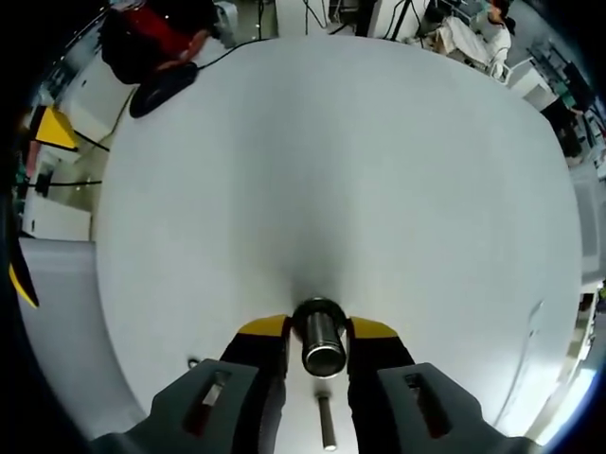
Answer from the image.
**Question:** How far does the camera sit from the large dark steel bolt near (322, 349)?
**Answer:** About 7.7 cm

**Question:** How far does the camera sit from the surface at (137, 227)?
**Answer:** About 13.4 cm

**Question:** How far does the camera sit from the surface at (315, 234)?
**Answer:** About 13.5 cm

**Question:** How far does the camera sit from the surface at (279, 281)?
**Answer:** About 13.0 cm

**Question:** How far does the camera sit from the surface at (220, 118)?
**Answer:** About 14.7 cm

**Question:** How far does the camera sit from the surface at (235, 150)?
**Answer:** About 14.2 cm

